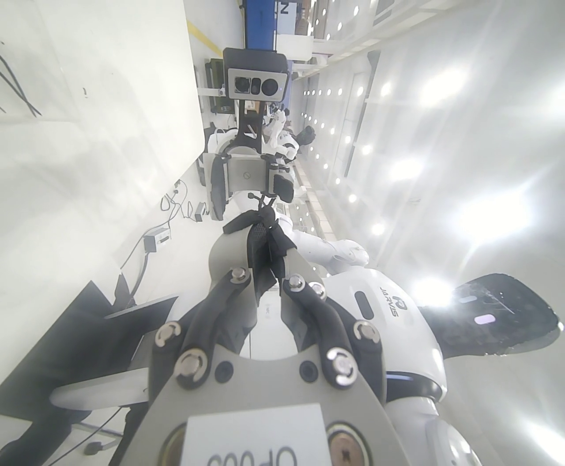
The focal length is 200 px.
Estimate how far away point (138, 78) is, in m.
0.373
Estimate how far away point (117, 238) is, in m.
0.327
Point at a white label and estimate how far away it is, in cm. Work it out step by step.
Location: (289, 436)
Edge pixels: (186, 434), (325, 434)
Size in the image = 325 − 186 = 139 px
Physical size ≈ 3.4 cm
Depth = focal length × physical size ÷ size in the image = 200 × 3.4 ÷ 139 = 4.9 cm
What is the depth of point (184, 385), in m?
0.055
